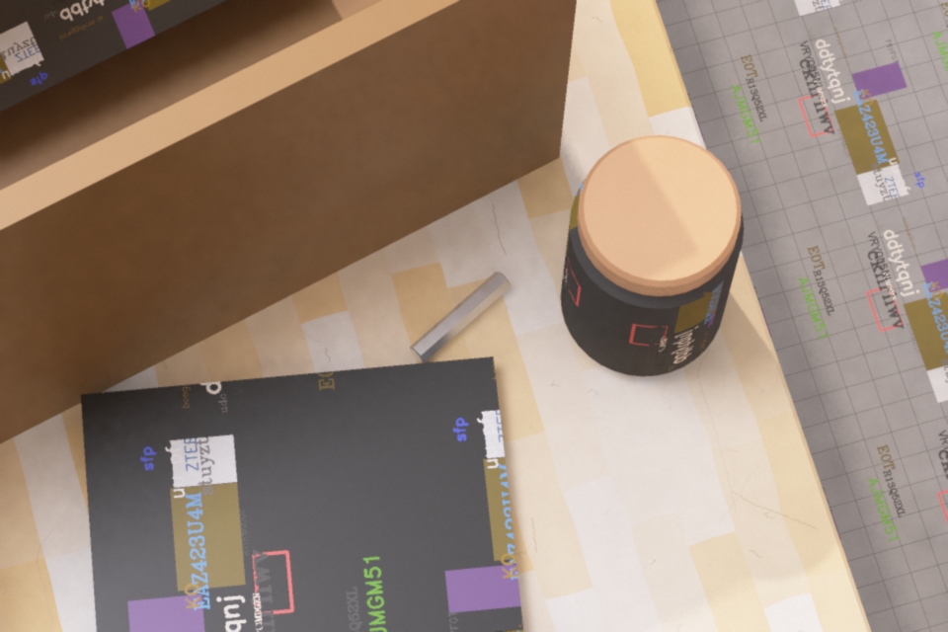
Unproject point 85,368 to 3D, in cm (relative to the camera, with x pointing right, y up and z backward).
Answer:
(-16.1, -2.2, -136.3)

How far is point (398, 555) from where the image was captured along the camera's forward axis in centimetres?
136.5

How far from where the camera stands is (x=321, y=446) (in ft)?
4.528

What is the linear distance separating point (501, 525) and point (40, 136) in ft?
0.876

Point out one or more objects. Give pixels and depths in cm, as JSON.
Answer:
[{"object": "jar", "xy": [651, 255], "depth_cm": 130.2}]

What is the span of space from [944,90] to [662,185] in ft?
3.514

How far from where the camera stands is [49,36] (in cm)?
138.1

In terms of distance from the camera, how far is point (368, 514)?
1.371 m

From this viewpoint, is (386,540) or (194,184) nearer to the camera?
(194,184)

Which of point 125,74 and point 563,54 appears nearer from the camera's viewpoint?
point 563,54

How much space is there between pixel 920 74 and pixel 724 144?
5.99 inches

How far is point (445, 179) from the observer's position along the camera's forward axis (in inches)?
54.58

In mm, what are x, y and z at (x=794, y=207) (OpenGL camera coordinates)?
(225, 76, -2314)

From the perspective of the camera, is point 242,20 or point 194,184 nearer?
point 194,184

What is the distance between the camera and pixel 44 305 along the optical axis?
127.6cm

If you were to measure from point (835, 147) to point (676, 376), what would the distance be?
951 mm

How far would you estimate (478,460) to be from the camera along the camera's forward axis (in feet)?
4.525

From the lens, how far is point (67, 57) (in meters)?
1.389
